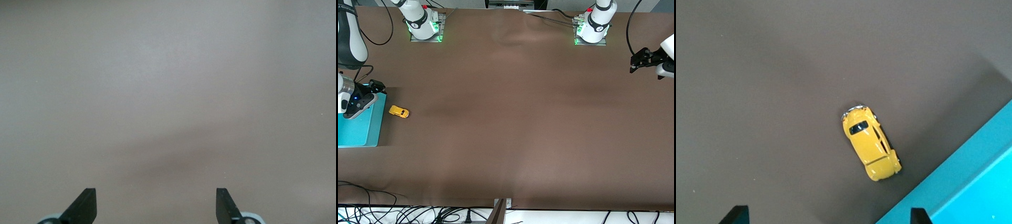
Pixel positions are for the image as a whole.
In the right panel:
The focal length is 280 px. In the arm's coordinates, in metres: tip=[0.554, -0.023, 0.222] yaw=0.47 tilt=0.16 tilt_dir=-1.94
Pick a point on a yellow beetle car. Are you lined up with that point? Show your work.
Yellow beetle car: at (870, 144)
Spot straight below the gripper: (858, 125)
Gap right in the picture ≈ 0.015 m
Gap up in the picture ≈ -0.025 m
Picture right, in the arm's axes = (cos(yaw), sin(yaw)) = (cos(0.47), sin(0.47)) = (0.892, 0.453)
Picture up, in the arm's axes = (-sin(yaw), cos(yaw)) = (-0.453, 0.892)
Move = gap right × picture right + gap up × picture up = 0.015 × (0.892, 0.453) + (-0.025) × (-0.453, 0.892) = (0.025, -0.016) m
Goal = tip + move = (0.554, -0.023) + (0.025, -0.016) = (0.579, -0.039) m
Distance to move = √(0.025² + (-0.016)²) = 0.030 m
Lined up (within 0.02 m)? 0.030 ≥ 0.02, so no
